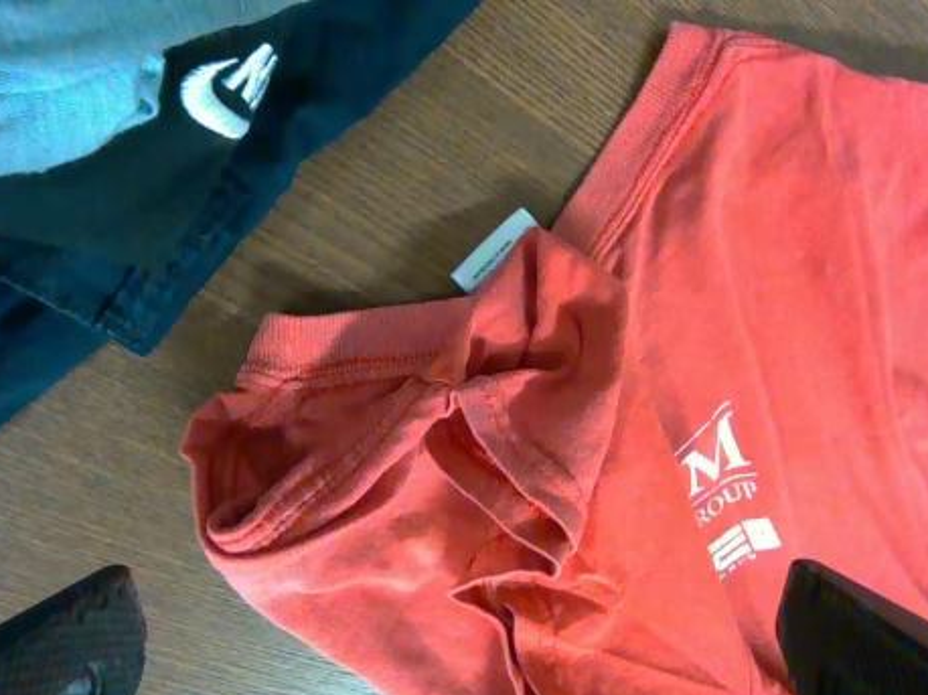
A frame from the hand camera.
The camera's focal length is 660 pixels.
depth at the white chest logo located at 213,114: 6 inches.
claw alignment to the white chest logo located at 213,114: Left 2 inches; up 2 inches.
the T-shirt located at 762,373 horizontal side vs hand: Right.
